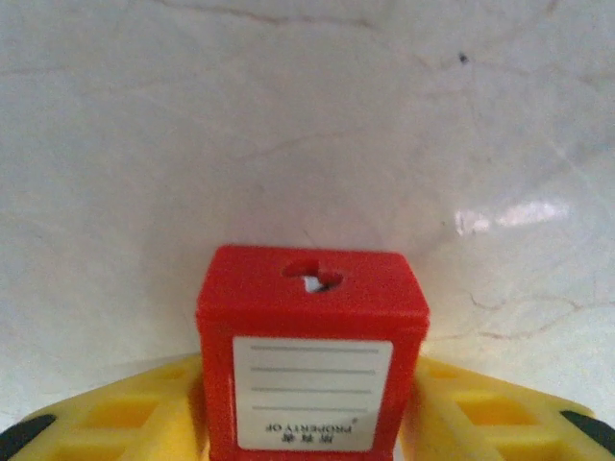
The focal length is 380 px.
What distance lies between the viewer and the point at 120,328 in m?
0.087

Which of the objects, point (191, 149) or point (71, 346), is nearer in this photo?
point (191, 149)

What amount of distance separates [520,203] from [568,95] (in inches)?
0.79

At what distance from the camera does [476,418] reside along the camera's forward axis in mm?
71

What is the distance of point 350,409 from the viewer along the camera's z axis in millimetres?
70

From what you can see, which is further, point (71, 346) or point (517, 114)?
point (71, 346)

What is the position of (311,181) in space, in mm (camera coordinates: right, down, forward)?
(2, -9, 71)

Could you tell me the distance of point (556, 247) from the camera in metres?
0.077

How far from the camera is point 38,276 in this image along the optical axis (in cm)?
8.0

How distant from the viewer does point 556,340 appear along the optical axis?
0.089 m

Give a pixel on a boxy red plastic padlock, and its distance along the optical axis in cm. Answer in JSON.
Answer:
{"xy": [312, 355], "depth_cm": 6.4}

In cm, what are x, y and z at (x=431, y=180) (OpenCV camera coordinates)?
(2.4, -1.0, 7.1)

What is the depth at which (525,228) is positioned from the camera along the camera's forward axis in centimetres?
7.5

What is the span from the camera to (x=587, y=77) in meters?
0.062

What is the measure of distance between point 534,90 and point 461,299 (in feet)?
0.144

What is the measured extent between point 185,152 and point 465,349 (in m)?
0.077

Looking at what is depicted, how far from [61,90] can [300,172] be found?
4.3cm
